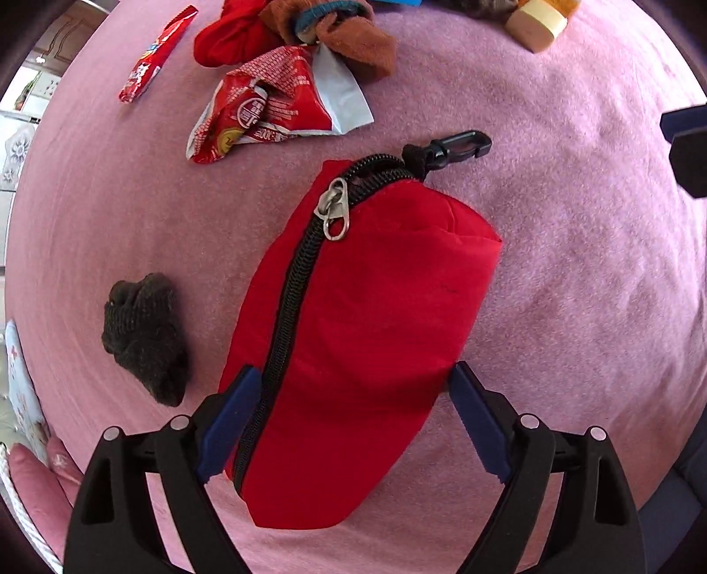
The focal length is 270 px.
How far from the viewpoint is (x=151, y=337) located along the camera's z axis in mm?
122

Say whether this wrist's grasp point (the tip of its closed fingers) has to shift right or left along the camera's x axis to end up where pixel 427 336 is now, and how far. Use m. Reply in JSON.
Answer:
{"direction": "right", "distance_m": 0.025}

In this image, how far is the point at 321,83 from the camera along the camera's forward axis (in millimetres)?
87

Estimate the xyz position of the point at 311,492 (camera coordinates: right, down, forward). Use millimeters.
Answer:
(-21, 98, 108)

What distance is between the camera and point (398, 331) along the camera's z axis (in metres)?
0.090

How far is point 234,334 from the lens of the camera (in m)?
0.112

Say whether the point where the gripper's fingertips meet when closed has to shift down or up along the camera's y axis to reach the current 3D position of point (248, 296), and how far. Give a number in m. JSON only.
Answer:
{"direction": "up", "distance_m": 0.034}

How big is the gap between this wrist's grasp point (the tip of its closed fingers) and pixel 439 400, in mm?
46

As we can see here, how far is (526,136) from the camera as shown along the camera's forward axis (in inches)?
3.30

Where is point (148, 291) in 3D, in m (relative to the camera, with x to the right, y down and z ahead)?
(-0.113, -0.002, 0.119)

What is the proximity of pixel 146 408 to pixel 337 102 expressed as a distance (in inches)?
8.93

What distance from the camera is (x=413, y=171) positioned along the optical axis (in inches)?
3.48

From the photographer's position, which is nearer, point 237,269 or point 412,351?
point 412,351

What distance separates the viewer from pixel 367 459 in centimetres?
10.3

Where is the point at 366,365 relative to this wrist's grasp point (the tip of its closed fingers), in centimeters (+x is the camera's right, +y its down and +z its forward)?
(0.5, -1.0, -3.8)

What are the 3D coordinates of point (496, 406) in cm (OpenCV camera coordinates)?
(4.4, 3.4, 7.1)

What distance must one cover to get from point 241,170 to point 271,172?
0.055ft

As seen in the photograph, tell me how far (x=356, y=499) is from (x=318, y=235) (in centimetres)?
12.4

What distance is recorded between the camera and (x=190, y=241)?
0.117 metres

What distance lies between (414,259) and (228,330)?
90mm

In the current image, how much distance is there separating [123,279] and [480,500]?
0.249 metres

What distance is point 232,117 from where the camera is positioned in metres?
0.093

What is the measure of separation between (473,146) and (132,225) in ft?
0.620

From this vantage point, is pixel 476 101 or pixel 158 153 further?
pixel 158 153
